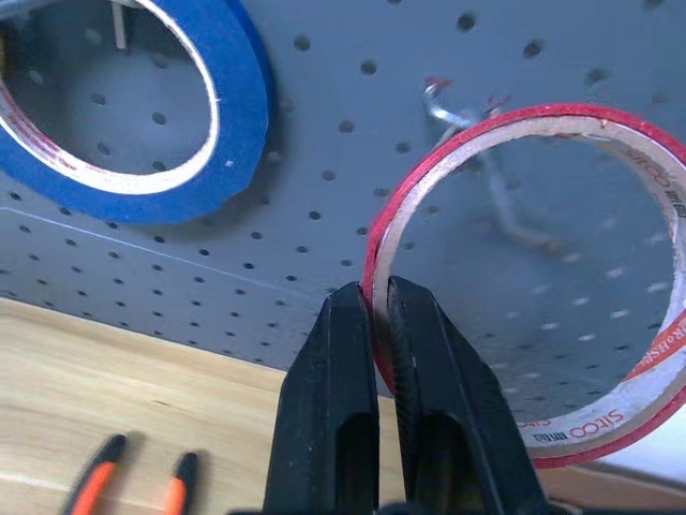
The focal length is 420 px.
> Need to know how much deeper the surface at (44, 247) is than the surface at (596, 132). Answer in m. Tell me briefly.
by 0.153 metres
> How far does the surface at (188, 499) lie from the point of view of this shot? Answer in m. Tell me briefly.
Its depth is about 0.233 metres.
> Give me the difference in range between the surface at (197, 361) and the surface at (181, 128), the first being farther. Answer in m. Tell me briefly.
It's 0.123 metres deeper.
> Compute the depth of the surface at (34, 338) in camera coordinates. Answer in m. Tell me briefly.
Somewhere near 0.267 metres.
> What's the camera depth reading for the surface at (25, 439)? Answer in m. Tell me briefly.
0.234 metres from the camera.
